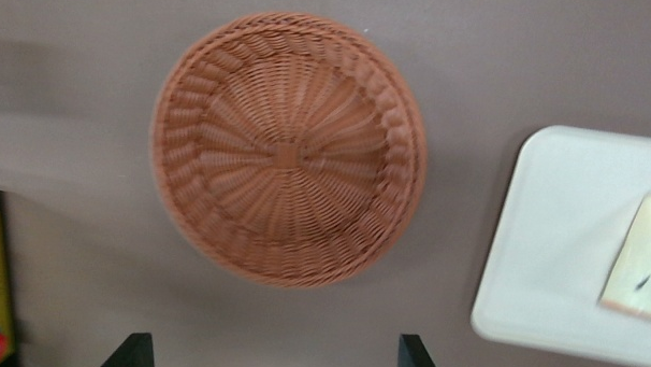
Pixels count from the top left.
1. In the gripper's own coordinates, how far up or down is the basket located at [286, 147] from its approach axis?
up: 0.066 m
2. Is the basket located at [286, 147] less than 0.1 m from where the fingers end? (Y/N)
N
